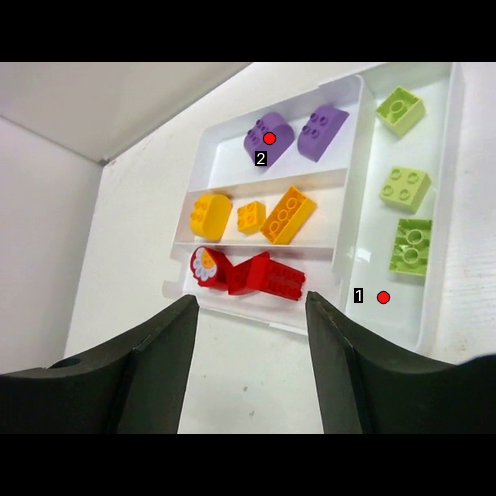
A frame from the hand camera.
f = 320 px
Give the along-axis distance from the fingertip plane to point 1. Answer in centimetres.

That'd be 7.6 centimeters.

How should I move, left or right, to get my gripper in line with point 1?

That's right.

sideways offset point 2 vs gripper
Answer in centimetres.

It comes to 1.5 centimeters to the right.

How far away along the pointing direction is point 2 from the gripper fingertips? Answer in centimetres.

Point 2 is 27.8 centimeters ahead.

